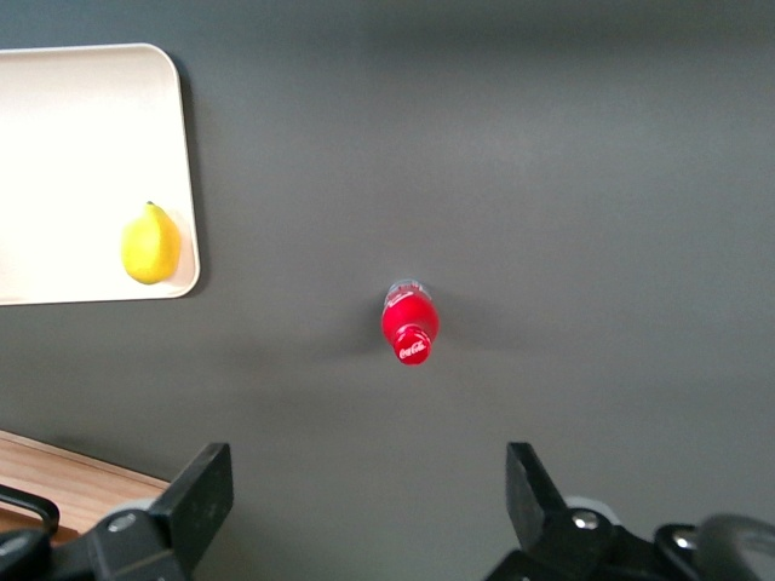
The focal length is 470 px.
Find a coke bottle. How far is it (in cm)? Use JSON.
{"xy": [409, 321], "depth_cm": 37.0}
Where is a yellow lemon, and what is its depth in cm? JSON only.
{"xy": [150, 243], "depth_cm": 47.3}
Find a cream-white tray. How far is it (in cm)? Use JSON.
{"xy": [73, 170], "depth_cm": 50.2}
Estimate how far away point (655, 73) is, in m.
0.480
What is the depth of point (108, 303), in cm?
52.8
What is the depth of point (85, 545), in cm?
9.4
